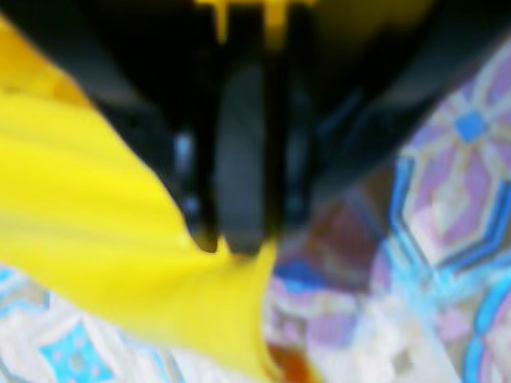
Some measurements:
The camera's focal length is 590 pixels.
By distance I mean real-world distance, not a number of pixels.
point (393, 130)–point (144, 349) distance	0.171m
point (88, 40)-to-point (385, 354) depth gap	0.134m
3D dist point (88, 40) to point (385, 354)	0.166m
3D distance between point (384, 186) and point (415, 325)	0.049m
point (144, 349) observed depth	0.231m
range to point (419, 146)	0.184m
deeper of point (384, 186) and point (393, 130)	point (384, 186)
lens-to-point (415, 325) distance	0.198m
